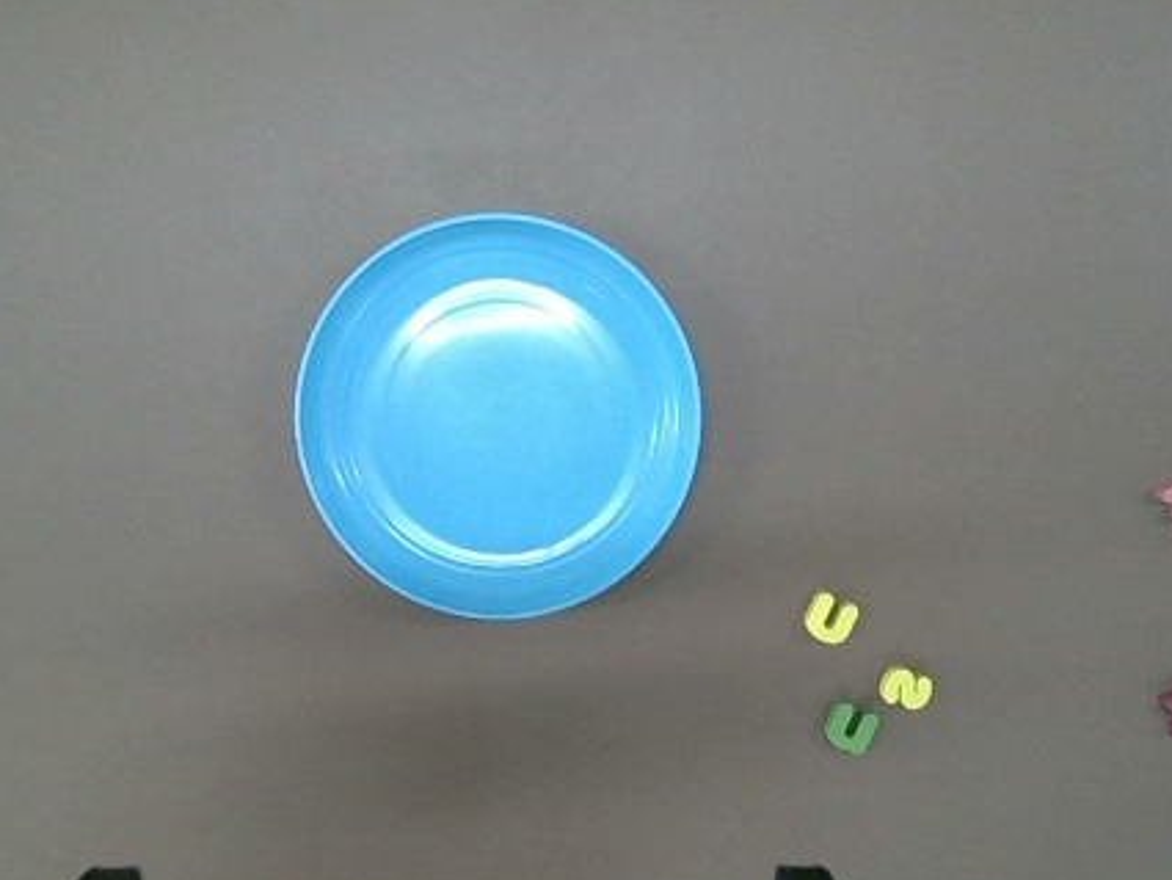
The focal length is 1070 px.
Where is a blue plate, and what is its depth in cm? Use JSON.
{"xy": [500, 379], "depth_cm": 53.8}
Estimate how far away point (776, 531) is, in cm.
55.4
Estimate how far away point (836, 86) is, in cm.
52.6
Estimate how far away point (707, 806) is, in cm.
57.2
